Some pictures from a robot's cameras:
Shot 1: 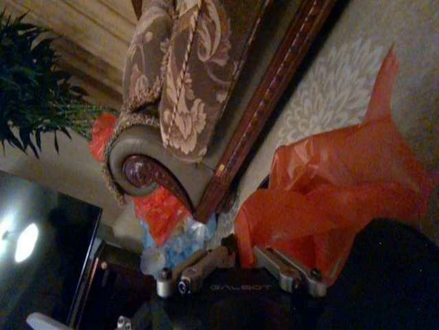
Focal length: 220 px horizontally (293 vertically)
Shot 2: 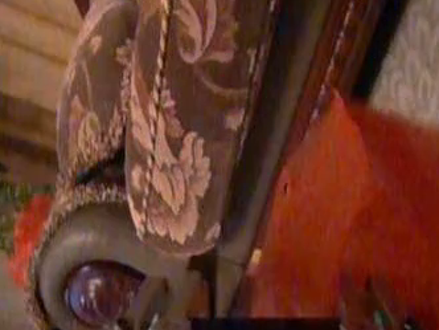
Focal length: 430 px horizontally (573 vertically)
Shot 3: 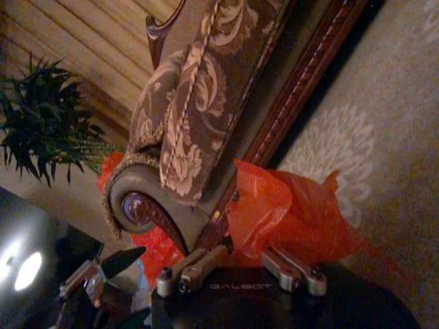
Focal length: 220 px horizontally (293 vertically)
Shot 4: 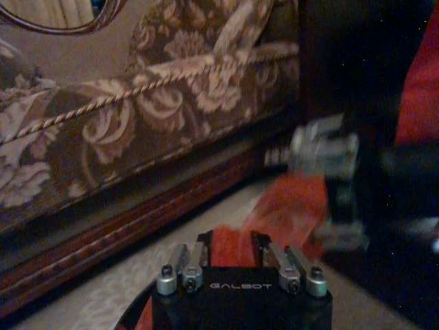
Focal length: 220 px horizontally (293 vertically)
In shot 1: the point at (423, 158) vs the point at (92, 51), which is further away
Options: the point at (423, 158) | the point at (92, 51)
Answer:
the point at (92, 51)
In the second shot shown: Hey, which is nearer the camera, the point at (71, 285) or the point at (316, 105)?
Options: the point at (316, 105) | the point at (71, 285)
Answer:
the point at (316, 105)
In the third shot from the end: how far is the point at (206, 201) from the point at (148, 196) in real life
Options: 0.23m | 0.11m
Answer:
0.11m
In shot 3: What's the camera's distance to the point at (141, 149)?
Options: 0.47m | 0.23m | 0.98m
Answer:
0.98m
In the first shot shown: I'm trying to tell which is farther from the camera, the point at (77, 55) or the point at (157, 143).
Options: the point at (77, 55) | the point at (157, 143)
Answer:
the point at (77, 55)
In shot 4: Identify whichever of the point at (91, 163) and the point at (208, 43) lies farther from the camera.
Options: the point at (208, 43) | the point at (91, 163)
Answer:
the point at (208, 43)
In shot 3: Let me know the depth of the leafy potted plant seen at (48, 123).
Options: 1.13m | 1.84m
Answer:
1.84m
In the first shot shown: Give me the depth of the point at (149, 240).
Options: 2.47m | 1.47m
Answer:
1.47m
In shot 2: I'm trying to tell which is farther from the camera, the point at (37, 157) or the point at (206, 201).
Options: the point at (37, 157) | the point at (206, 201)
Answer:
the point at (37, 157)
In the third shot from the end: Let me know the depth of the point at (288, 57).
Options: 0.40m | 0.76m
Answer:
0.76m
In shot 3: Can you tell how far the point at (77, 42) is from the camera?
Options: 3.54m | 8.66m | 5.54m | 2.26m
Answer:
2.26m
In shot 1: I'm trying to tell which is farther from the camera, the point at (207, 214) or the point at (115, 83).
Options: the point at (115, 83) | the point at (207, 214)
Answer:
the point at (115, 83)
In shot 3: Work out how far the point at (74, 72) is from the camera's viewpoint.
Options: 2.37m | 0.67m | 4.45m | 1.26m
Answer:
2.37m
